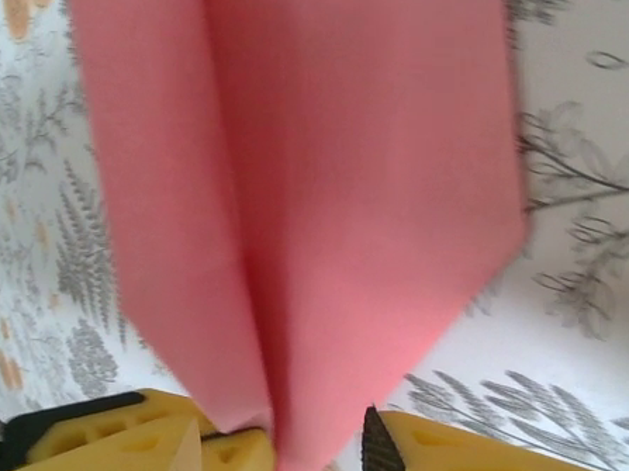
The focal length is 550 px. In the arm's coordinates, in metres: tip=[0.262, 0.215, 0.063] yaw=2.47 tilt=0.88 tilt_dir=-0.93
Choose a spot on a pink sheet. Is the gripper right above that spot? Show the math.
Pink sheet: pixel (351, 45)
Spot straight below the gripper: (457, 343)
Gap right in the picture ≈ -0.028 m
Gap up in the picture ≈ 0.067 m
Picture right, in the arm's axes = (cos(yaw), sin(yaw)) = (cos(2.47), sin(2.47)) = (-0.783, 0.622)
Picture up, in the arm's axes = (-sin(yaw), cos(yaw)) = (-0.622, -0.783)
Move = gap right × picture right + gap up × picture up = -0.028 × (-0.783, 0.622) + 0.067 × (-0.622, -0.783) = (-0.020, -0.070) m
Goal = tip + move = (0.262, 0.215) + (-0.020, -0.070) = (0.242, 0.145) m
Length of the move = √((-0.020)² + (-0.070)²) = 0.073 m
Lined up (within 0.02 m)? 0.073 ≥ 0.02, so no
